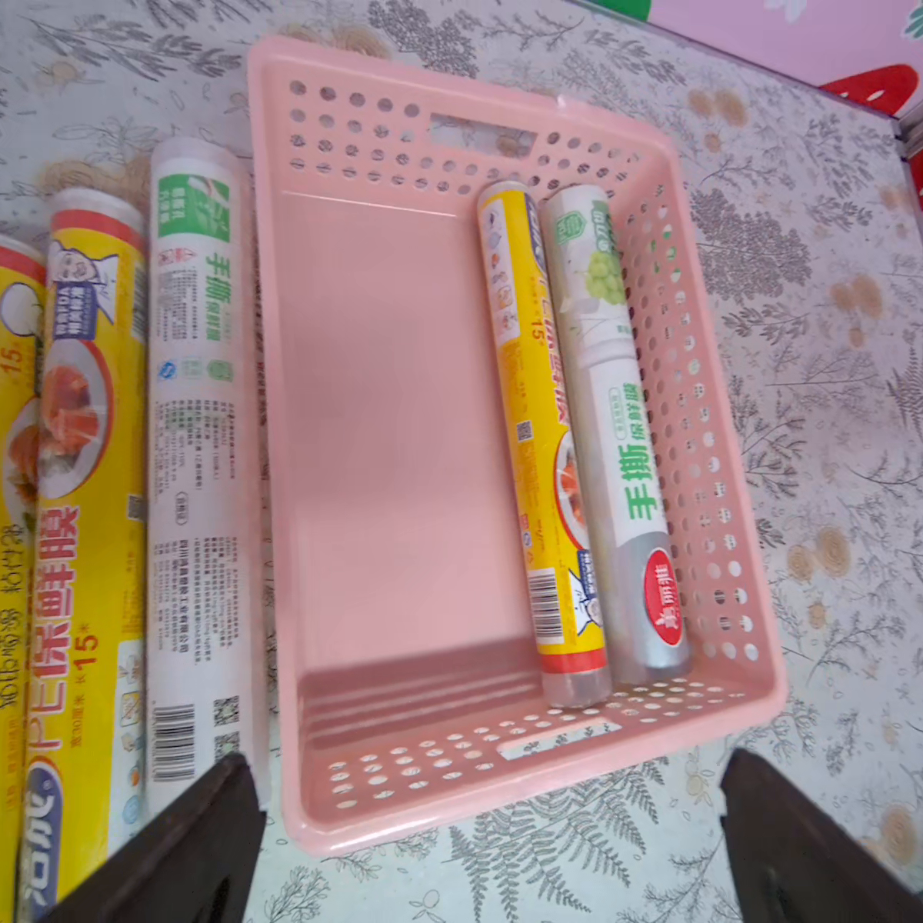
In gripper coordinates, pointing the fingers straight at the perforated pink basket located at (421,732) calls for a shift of 4.3 centimetres left and 15.5 centimetres down.
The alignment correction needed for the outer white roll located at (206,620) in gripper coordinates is 12.6 centimetres left and 6.4 centimetres down.
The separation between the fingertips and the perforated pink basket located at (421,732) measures 20.6 centimetres.
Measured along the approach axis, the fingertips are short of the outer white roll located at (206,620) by 11.0 centimetres.
